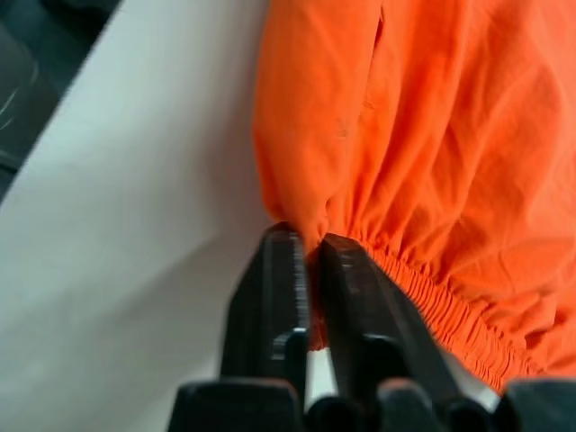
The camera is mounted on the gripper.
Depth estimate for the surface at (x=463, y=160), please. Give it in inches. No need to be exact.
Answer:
5 in
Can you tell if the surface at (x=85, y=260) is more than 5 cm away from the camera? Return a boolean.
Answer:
true
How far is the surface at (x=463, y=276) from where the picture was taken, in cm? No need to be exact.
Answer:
12 cm
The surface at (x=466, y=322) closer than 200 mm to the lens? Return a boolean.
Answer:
true
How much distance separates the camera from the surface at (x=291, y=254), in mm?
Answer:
75 mm
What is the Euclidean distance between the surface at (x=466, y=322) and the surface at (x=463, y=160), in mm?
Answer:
57 mm
